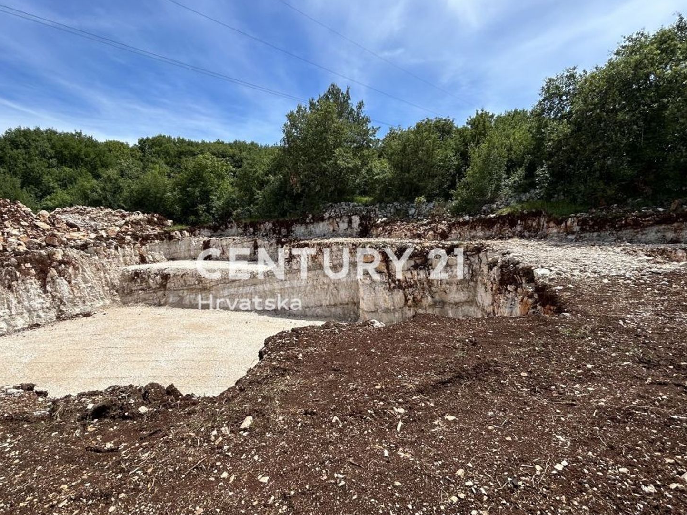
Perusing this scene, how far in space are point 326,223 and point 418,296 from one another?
10.0 metres

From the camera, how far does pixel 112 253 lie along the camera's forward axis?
17002mm

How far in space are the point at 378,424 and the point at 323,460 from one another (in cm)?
89

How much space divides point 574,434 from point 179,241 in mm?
22165

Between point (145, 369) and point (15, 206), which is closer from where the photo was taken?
point (145, 369)

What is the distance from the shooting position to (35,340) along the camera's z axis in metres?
11.3

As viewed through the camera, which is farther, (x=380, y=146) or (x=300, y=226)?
(x=380, y=146)

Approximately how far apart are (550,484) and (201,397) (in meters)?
5.34

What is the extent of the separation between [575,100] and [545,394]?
56.2 feet

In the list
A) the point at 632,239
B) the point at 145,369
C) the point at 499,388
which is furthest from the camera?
the point at 632,239

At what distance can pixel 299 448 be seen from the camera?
3.59m

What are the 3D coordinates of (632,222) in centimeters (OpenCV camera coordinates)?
(1159, -128, 1317)

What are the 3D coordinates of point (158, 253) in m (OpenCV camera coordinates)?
(-12.24, -0.13, 20.05)

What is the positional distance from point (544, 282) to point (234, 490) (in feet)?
29.1

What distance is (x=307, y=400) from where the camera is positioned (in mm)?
4616

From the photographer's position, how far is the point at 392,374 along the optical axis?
5070mm

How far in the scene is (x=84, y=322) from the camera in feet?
44.2

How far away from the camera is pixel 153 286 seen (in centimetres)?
1669

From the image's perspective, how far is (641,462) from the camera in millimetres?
3000

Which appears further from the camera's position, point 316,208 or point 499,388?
point 316,208

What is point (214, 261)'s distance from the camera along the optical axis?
19.6 meters

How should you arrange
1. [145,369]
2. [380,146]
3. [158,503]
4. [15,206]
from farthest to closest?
[380,146] → [15,206] → [145,369] → [158,503]

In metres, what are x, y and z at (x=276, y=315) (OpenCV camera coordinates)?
(-3.35, 2.95, 15.04)
